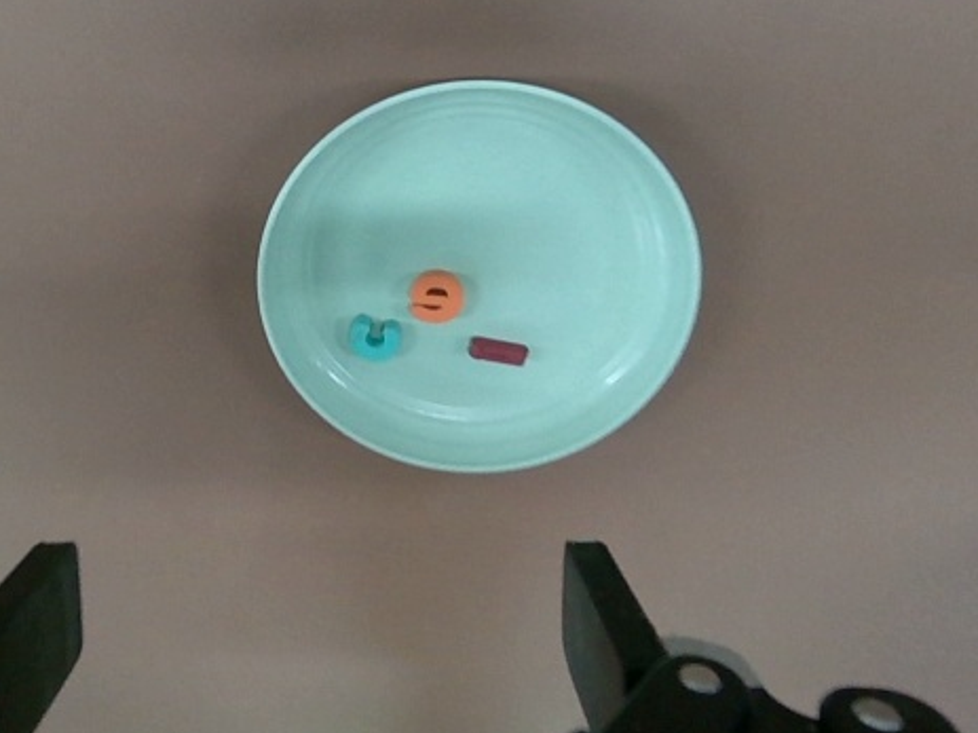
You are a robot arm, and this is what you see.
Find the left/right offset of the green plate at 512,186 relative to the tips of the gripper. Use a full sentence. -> The left/right gap between the gripper fingers and the green plate at 512,186 measures 7 centimeters right.
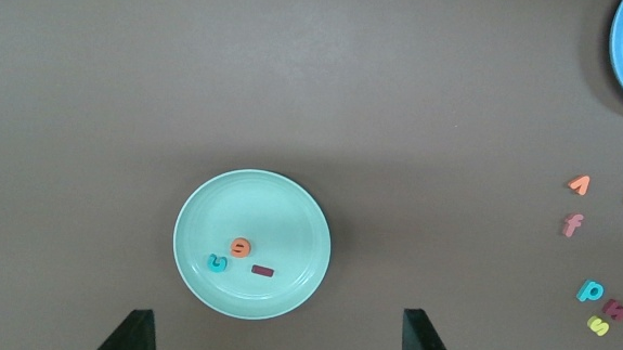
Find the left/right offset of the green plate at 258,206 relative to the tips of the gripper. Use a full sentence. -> The left/right gap between the gripper fingers and the green plate at 258,206 measures 5 centimeters left.
